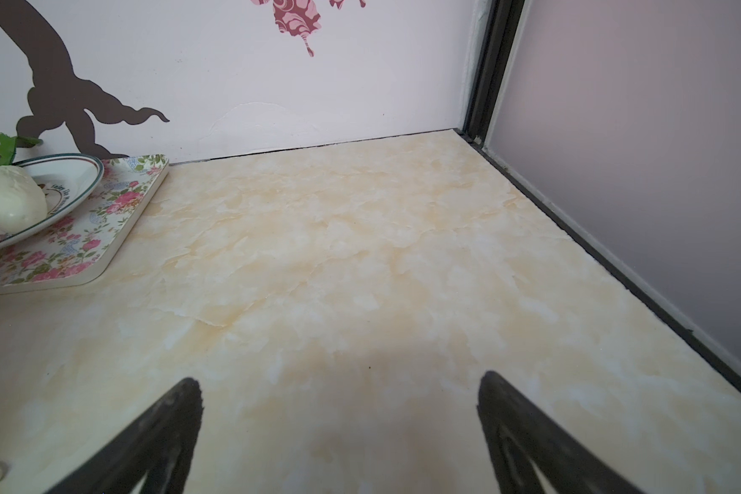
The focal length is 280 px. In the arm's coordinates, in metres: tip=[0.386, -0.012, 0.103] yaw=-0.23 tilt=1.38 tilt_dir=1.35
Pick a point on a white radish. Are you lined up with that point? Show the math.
White radish: at (7, 196)
Spot straight below the gripper: (352, 481)
Error right in the image ≈ -0.342 m
Error up in the image ≈ 0.199 m
Image right, in the arm's axes = (cos(yaw), sin(yaw)) = (cos(-0.23), sin(-0.23)) = (0.974, -0.228)
Image up, in the arm's axes = (-sin(yaw), cos(yaw)) = (0.228, 0.974)
Move = error right × image right + error up × image up = -0.342 × (0.974, -0.228) + 0.199 × (0.228, 0.974) = (-0.288, 0.272) m
New position = tip + move = (0.386, -0.012) + (-0.288, 0.272) = (0.098, 0.260) m
Distance to move = √((-0.288)² + 0.272²) = 0.396 m
Lined up (within 0.02 m)? 0.396 ≥ 0.02, so no
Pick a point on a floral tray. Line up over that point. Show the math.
Floral tray: at (64, 256)
Spot straight below the gripper: (352, 481)
Error right in the image ≈ -0.282 m
Error up in the image ≈ 0.162 m
Image right, in the arm's axes = (cos(yaw), sin(yaw)) = (cos(-0.23), sin(-0.23)) = (0.974, -0.228)
Image up, in the arm's axes = (-sin(yaw), cos(yaw)) = (0.228, 0.974)
Move = error right × image right + error up × image up = -0.282 × (0.974, -0.228) + 0.162 × (0.228, 0.974) = (-0.238, 0.222) m
New position = tip + move = (0.386, -0.012) + (-0.238, 0.222) = (0.148, 0.210) m
Distance to move = √((-0.238)² + 0.222²) = 0.325 m
Already lined up (within 0.02 m)? 0.325 ≥ 0.02, so no
